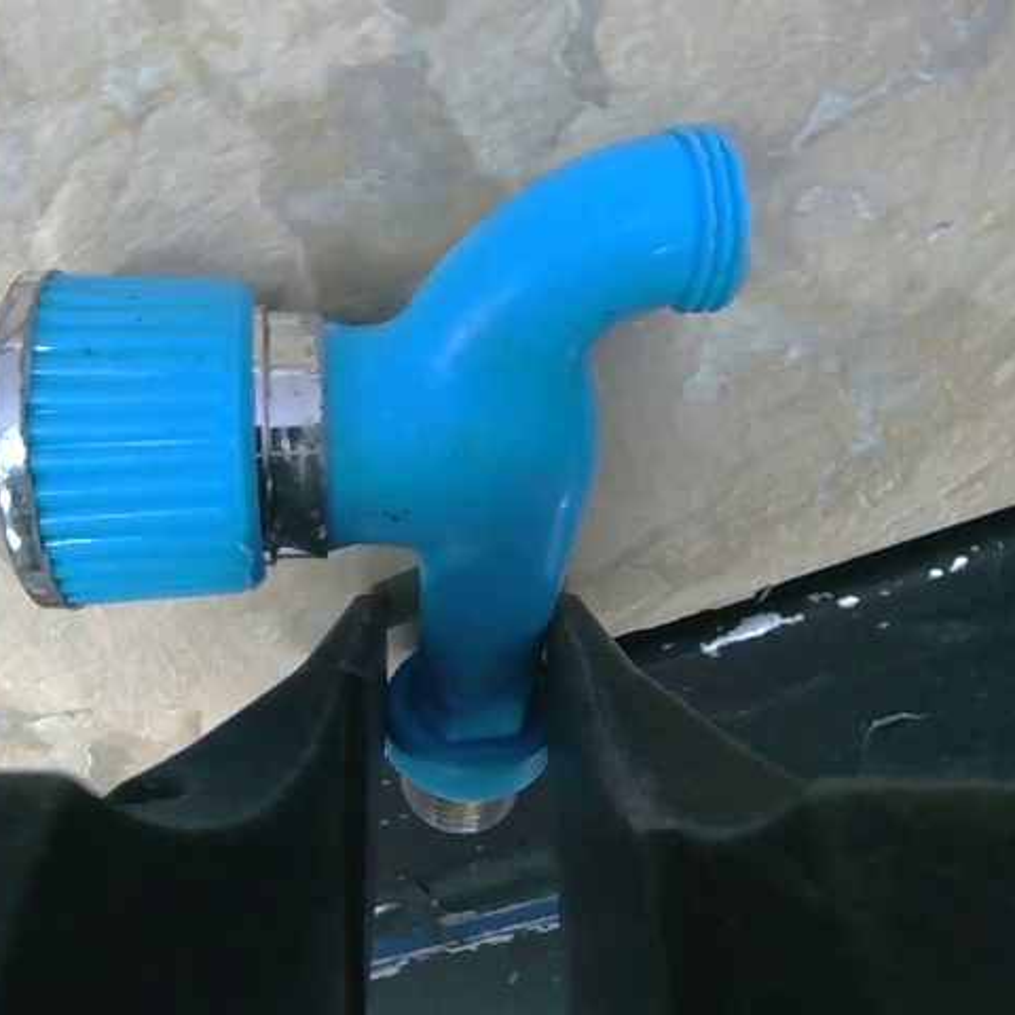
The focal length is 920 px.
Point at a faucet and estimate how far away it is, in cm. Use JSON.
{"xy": [204, 434], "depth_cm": 10.0}
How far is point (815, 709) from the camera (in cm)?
16.2
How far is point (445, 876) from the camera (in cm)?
19.0
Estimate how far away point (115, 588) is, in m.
0.108
